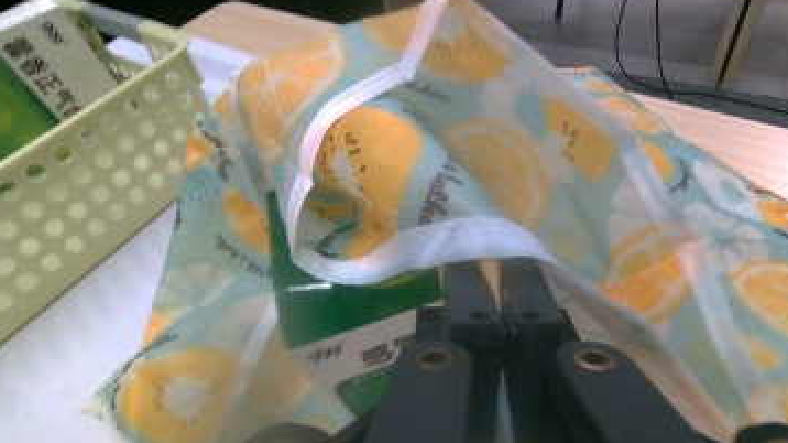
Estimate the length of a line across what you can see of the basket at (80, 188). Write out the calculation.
Real span ≈ 20.6 cm
Edges: (19, 327), (145, 19)
Span in pixels = √((145 - 19)² + (327 - 19)²) = 333 px
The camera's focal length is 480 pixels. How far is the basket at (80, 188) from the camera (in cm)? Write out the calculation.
Distance from the camera = focal length × real span / span in pixels = 480 × 20.6 / 333 = 29.7 cm
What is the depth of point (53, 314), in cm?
27.9
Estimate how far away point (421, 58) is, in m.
0.146
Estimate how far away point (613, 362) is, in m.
0.069
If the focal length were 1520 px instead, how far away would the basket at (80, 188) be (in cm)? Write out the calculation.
Distance from the camera = focal length × real span / span in pixels = 1520 × 20.6 / 333 = 94.0 cm
